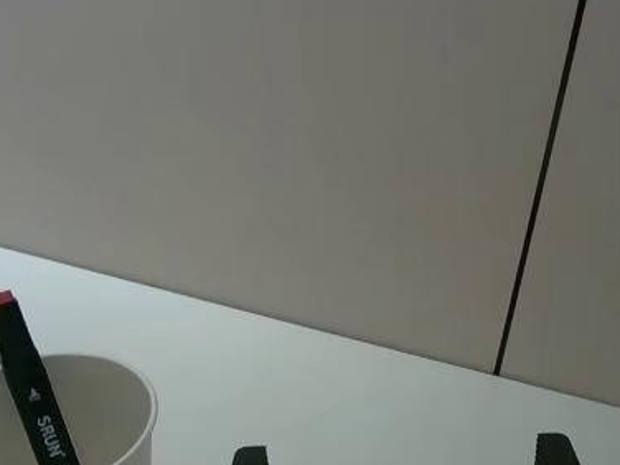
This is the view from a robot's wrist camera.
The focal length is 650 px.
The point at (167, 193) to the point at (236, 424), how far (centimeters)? 19.4 cm
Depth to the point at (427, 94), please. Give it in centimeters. 41.5 cm
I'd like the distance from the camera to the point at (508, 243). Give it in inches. 17.2 in
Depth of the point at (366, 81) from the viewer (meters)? 0.427 m
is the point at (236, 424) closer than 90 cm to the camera yep
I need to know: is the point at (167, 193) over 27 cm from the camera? yep
